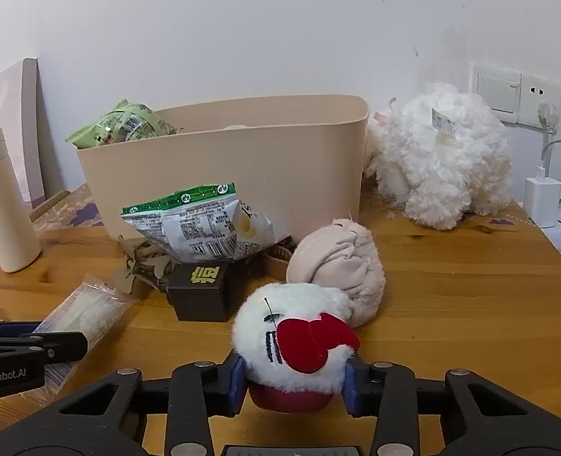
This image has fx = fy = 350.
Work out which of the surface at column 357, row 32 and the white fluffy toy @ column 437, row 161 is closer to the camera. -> white fluffy toy @ column 437, row 161
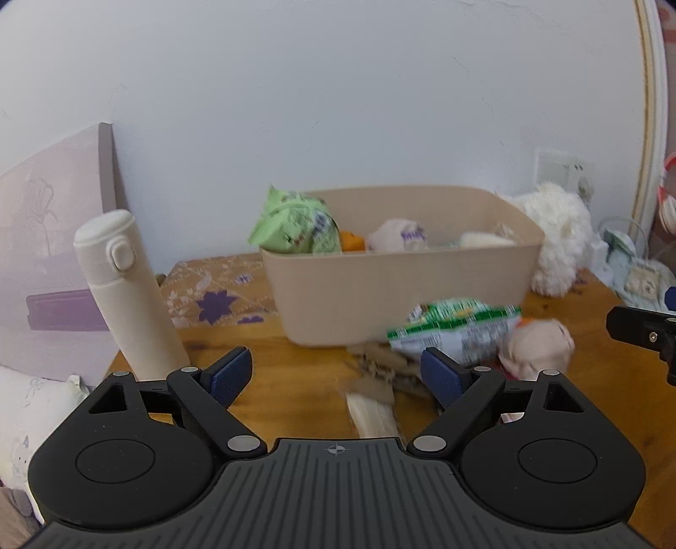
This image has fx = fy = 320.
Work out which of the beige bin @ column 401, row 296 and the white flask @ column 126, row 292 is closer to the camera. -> white flask
